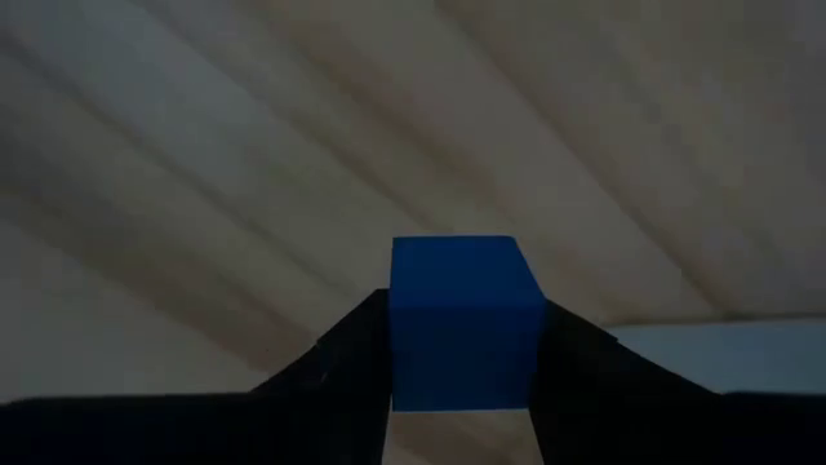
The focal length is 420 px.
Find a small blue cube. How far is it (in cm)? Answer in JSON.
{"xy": [466, 295], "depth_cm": 8.2}
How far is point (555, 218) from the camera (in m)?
0.15
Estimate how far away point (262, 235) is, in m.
0.14
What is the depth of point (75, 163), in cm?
13.1
